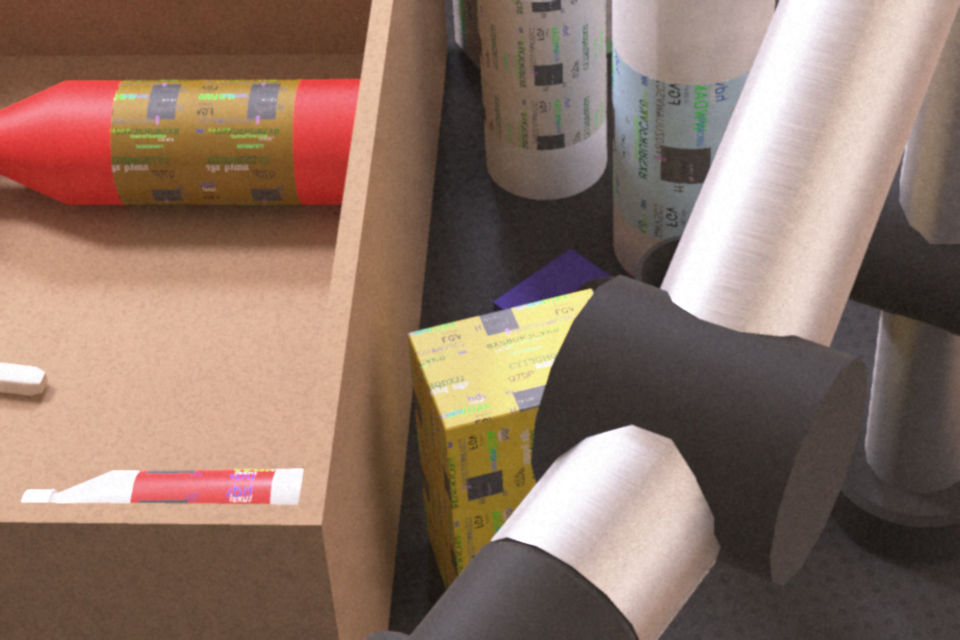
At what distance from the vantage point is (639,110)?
46.04 inches

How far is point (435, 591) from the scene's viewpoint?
3.613 ft

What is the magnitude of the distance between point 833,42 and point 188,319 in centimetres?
66.7

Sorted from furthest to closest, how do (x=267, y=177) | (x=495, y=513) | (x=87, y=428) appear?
1. (x=267, y=177)
2. (x=87, y=428)
3. (x=495, y=513)

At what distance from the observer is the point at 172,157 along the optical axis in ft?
4.17

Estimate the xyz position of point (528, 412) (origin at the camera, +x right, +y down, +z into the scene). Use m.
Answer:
(0.022, 0.043, 0.979)

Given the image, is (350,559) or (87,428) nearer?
(350,559)

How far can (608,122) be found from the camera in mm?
1365

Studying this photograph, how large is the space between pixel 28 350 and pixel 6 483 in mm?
103

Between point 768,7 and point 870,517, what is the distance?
27.5 cm

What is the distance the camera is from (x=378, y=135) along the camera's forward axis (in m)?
1.04

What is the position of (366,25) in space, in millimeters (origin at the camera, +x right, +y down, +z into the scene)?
(-75, -195, 1407)

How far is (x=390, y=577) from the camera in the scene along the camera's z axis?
3.596 ft

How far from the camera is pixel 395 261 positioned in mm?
1115

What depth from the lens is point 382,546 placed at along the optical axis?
1060 mm

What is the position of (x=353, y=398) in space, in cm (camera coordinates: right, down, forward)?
(-5.6, 3.5, 94.7)

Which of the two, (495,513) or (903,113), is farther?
(495,513)

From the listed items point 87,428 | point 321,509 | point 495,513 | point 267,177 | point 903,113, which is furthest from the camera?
point 267,177

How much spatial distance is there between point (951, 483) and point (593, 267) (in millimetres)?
251

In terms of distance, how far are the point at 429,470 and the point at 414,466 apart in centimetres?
10.8

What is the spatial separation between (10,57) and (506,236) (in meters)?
0.39

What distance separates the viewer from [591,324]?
0.62 m
